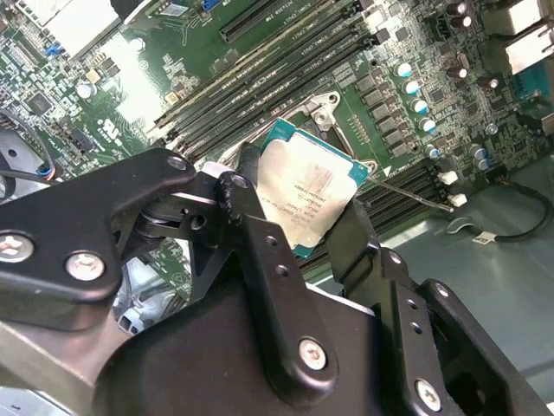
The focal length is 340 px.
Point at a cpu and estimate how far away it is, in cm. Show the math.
Location: (307, 182)
Edge pixels: (260, 156), (339, 216)
Apparent span = sqrt((339 - 260)^2 + (216 - 156)^2) = 99 px
Real span ≈ 4.3 cm
Distance = focal length * real span / apparent span = 340 * 4.3 / 99 = 14.8 cm
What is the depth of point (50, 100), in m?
0.221
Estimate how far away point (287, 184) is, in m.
0.142
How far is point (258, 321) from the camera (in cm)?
6.8
